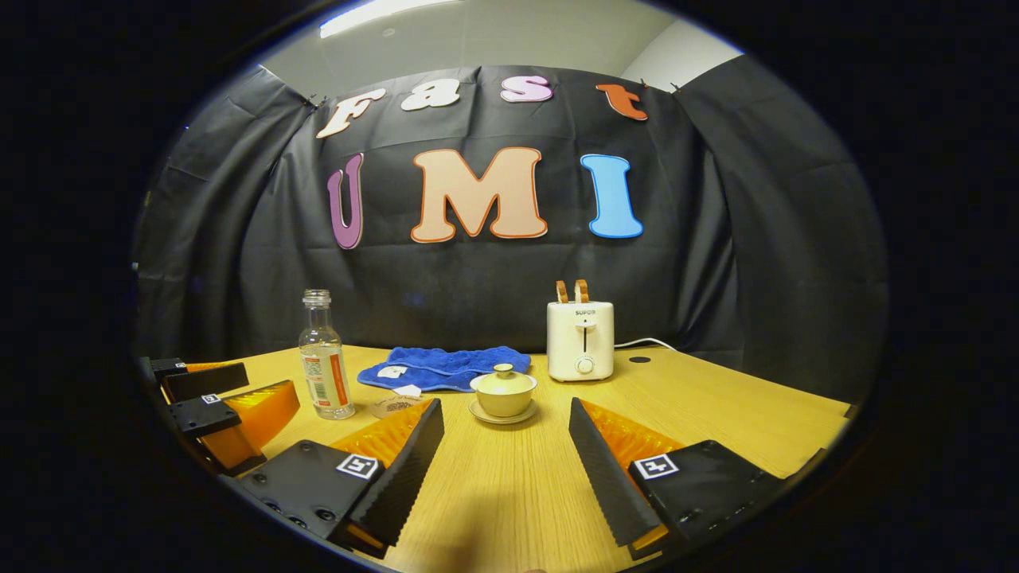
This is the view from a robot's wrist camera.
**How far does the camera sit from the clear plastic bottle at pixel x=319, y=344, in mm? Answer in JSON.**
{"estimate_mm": 261}

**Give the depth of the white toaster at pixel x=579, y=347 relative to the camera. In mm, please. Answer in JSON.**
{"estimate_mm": 449}

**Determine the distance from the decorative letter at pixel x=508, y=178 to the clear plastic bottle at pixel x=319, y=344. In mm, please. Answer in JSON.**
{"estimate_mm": 635}

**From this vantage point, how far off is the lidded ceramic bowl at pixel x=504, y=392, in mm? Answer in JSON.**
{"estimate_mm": 294}

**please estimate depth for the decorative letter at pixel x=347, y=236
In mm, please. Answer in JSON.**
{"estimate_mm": 641}

